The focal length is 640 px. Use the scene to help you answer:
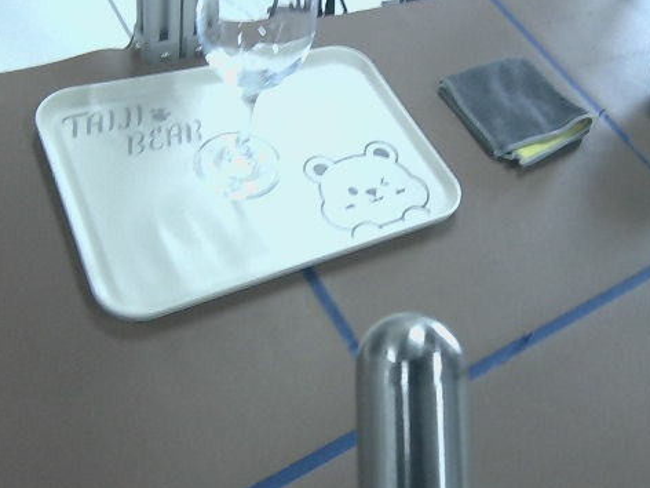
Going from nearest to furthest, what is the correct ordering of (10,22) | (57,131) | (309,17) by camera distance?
(309,17) < (57,131) < (10,22)

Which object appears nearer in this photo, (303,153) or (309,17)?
(309,17)

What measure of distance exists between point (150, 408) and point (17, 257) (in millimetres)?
147

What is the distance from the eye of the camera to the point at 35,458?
0.385m

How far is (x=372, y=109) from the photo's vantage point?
616 millimetres

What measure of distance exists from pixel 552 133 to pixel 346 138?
0.692 feet

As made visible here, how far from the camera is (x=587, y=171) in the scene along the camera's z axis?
62.8cm

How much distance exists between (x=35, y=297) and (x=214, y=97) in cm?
23.8

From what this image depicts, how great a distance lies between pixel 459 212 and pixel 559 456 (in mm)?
219

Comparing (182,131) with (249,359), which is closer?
(249,359)

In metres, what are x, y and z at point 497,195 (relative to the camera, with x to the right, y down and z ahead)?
(0.160, -0.045, 0.585)

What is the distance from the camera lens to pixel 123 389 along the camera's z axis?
16.45 inches

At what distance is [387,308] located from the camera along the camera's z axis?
0.491 meters

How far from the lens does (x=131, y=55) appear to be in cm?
59.2

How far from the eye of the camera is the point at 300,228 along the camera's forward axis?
1.699 feet

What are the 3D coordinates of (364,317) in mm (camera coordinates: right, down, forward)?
(30, 55, 482)

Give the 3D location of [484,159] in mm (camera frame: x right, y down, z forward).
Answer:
(154, -82, 609)

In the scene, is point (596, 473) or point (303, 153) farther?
point (303, 153)

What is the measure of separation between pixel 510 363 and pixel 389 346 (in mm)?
391

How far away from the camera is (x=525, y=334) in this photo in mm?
500

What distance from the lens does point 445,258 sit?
52.9 centimetres

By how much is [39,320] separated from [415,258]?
0.912ft

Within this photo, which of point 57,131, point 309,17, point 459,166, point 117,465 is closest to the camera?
point 117,465
